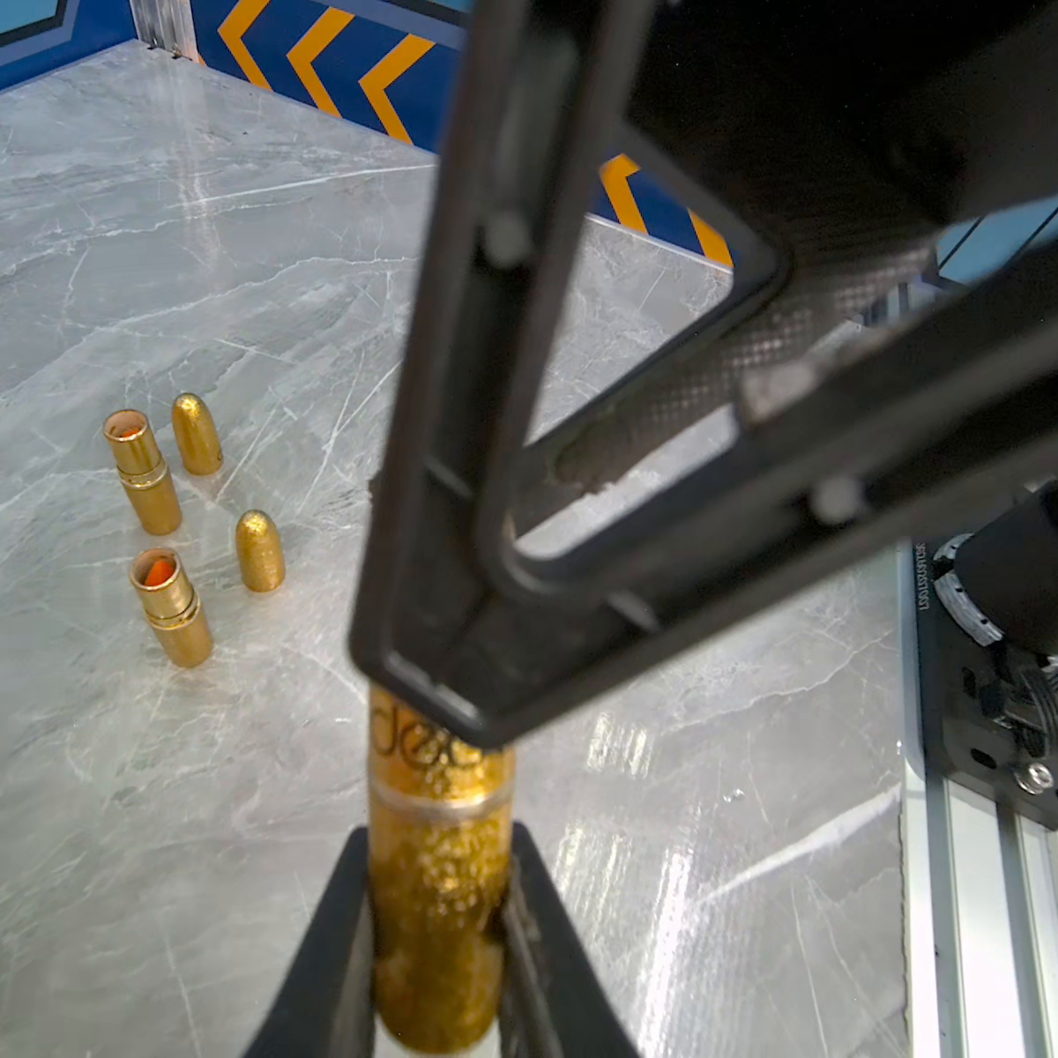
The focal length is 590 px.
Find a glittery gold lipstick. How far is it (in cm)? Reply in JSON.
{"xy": [436, 917], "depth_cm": 7.1}
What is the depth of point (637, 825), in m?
0.231
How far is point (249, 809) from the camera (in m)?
0.216
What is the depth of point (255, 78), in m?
0.619
